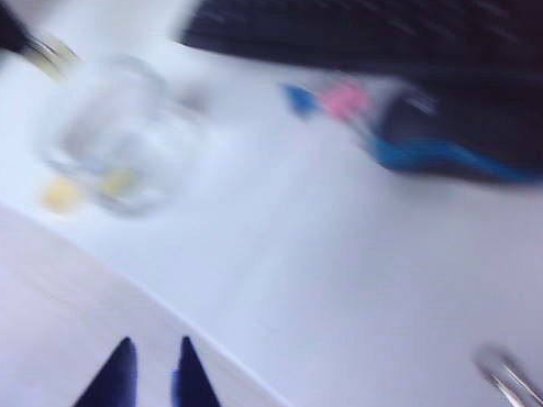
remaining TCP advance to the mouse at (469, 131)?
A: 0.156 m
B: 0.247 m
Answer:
A: 0.156 m
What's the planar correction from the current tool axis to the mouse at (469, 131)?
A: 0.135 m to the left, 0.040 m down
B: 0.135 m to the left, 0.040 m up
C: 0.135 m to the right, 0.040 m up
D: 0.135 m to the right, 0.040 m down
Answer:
D: 0.135 m to the right, 0.040 m down
